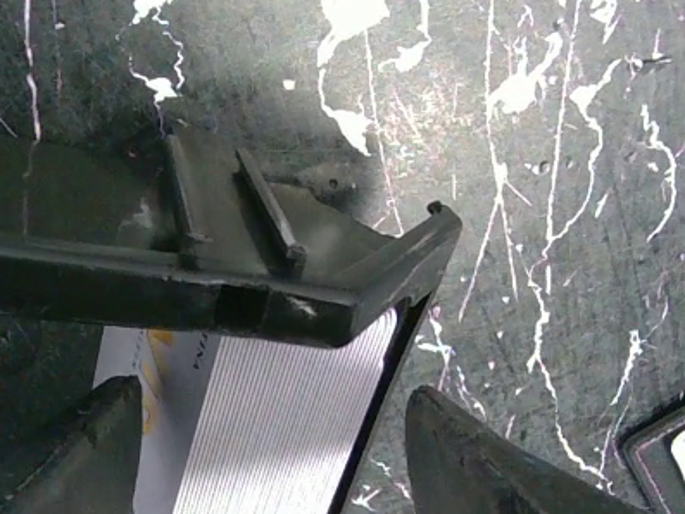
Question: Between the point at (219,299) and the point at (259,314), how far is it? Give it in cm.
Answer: 0.6cm

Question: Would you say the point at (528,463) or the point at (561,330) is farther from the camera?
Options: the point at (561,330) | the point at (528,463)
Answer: the point at (561,330)

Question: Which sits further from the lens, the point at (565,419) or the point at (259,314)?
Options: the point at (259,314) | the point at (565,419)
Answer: the point at (565,419)

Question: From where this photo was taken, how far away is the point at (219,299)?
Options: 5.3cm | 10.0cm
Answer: 10.0cm

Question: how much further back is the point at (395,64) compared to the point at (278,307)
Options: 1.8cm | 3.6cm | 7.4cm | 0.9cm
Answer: 7.4cm

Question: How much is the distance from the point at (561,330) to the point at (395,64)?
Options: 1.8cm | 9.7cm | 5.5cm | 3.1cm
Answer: 9.7cm

